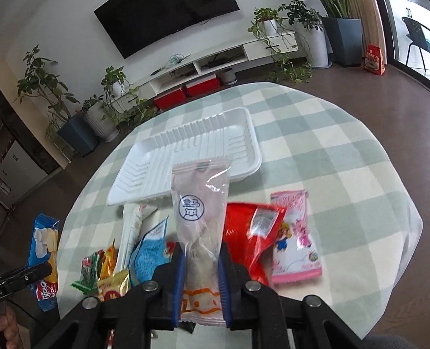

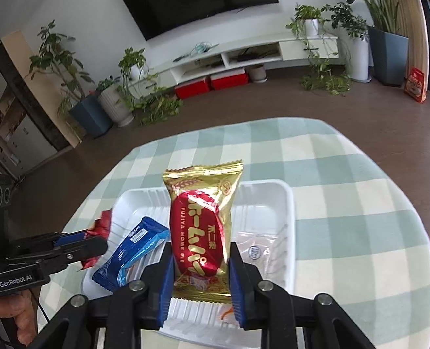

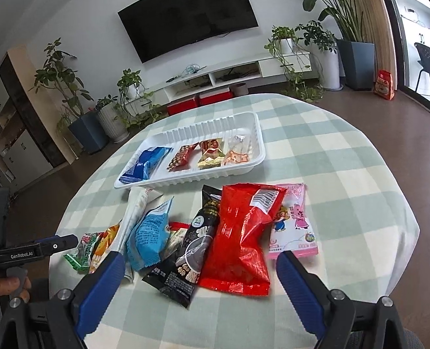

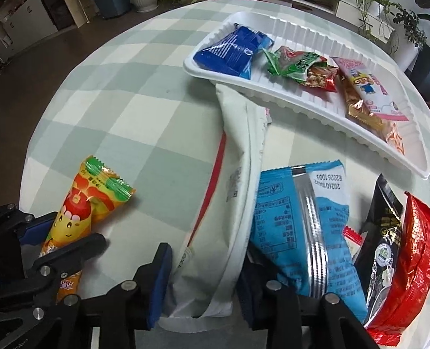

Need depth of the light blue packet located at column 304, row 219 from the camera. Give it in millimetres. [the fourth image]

87 millimetres

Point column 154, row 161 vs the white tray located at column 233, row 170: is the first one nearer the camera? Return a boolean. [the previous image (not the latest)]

False

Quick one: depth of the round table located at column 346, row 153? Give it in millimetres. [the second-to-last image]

271 millimetres

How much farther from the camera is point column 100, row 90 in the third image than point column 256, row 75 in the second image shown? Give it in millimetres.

386 millimetres

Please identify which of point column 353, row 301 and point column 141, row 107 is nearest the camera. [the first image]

Point column 353, row 301

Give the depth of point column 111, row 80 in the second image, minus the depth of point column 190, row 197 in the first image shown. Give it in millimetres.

1642 millimetres

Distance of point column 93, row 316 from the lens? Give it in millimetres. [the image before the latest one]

55 millimetres

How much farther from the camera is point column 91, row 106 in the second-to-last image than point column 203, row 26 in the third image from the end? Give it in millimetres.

597 millimetres

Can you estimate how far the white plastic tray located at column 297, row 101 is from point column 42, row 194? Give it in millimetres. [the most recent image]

242 millimetres

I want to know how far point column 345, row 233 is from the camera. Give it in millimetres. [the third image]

178 millimetres

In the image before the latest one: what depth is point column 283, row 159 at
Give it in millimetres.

304 millimetres

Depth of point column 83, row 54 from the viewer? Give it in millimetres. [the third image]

1743 millimetres

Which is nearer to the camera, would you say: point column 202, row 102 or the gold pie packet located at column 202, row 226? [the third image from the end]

The gold pie packet located at column 202, row 226

